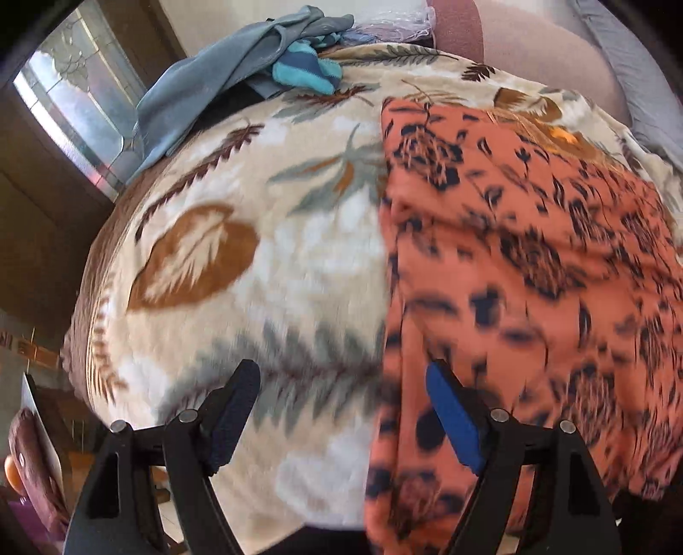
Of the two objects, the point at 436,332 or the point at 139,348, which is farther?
the point at 139,348

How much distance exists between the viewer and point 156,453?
2.12 inches

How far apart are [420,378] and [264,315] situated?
0.124 metres

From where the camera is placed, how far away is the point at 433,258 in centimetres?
17.6

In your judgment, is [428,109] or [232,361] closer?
[232,361]

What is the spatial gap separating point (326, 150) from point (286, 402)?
0.874 feet

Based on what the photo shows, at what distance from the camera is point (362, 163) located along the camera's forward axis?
257 millimetres

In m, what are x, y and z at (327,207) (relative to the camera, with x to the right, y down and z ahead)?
(-0.012, -0.079, 0.235)

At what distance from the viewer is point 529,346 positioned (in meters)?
0.139

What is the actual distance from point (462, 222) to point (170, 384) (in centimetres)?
28.6

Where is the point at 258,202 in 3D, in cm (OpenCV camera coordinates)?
(-8.6, -9.5, 25.5)

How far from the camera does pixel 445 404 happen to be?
3.44 inches

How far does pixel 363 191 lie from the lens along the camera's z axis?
0.238 meters

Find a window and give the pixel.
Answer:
(73, 110)

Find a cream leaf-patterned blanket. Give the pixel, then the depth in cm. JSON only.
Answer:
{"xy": [256, 264], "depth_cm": 21.8}

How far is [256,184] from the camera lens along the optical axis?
0.270 metres

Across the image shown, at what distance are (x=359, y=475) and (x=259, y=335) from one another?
0.127m

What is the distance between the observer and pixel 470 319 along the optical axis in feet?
0.502

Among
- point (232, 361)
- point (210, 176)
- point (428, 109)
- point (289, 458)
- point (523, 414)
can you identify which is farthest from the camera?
point (210, 176)
